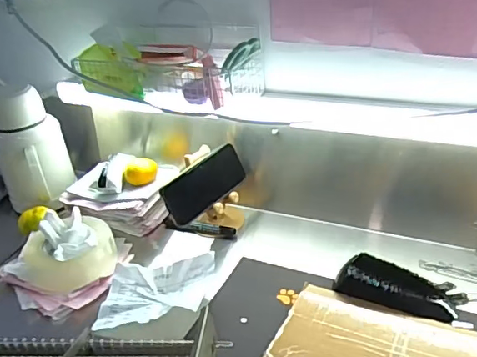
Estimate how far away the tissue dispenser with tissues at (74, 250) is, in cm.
79.0
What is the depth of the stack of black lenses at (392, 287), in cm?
65.8
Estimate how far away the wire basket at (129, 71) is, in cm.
80.1
